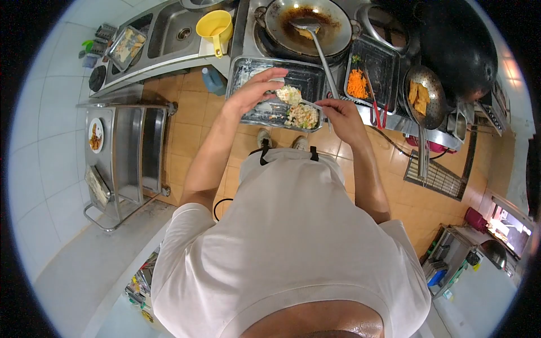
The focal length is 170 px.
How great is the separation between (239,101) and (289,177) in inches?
7.49

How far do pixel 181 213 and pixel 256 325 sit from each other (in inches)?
9.75

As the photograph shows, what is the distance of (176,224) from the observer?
0.269m

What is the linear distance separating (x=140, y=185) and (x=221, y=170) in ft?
3.613

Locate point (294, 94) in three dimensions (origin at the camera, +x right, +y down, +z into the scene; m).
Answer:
(0.044, -0.180, 0.351)

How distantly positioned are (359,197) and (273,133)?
112.6 centimetres

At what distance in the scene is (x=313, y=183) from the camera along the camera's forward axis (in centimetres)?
31.6

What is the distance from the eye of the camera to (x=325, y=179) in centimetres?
36.1

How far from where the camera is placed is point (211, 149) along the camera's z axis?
0.362 metres

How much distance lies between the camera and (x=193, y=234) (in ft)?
0.808

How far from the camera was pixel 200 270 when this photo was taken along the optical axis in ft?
0.542

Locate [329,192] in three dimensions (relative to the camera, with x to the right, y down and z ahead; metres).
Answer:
(0.102, 0.030, 0.308)

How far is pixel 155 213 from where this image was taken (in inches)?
55.18

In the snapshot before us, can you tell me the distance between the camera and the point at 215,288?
0.477 feet

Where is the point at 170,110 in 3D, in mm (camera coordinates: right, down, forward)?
(-881, -562, 1210)

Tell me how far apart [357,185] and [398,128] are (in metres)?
0.484

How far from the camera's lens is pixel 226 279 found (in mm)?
154
